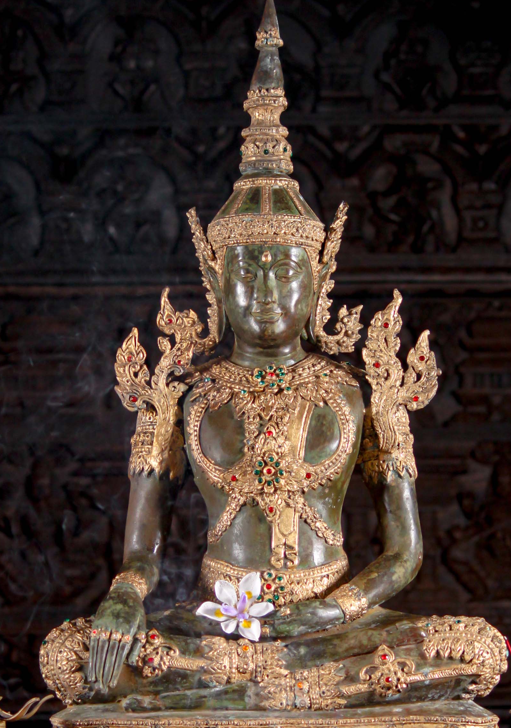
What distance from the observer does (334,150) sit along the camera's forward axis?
5874 millimetres

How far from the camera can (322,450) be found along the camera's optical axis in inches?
185

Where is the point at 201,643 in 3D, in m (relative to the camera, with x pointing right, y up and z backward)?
(-0.17, -0.86, -4.37)

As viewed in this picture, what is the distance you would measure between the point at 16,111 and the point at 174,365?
1.68 m

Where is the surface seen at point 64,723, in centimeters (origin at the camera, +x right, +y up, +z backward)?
(-56, -106, -418)

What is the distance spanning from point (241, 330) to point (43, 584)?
1625 millimetres

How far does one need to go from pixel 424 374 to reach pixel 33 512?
1.90 metres

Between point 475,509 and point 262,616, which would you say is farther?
point 475,509

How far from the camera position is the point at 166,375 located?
483cm

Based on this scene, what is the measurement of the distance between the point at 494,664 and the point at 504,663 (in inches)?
1.2

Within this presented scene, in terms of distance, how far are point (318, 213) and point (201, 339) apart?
3.88ft

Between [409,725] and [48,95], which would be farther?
[48,95]

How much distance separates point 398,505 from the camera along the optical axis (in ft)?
15.5

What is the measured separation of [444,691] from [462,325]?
1959 millimetres

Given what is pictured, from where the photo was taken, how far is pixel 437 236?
5.88 metres

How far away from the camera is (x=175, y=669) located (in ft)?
14.0

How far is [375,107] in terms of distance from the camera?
5882 millimetres

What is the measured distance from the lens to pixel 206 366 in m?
5.00

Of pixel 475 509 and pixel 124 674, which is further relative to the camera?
pixel 475 509

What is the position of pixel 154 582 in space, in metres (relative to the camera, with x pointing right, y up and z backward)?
(-0.33, -0.71, -4.63)

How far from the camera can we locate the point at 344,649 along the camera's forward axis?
4373mm
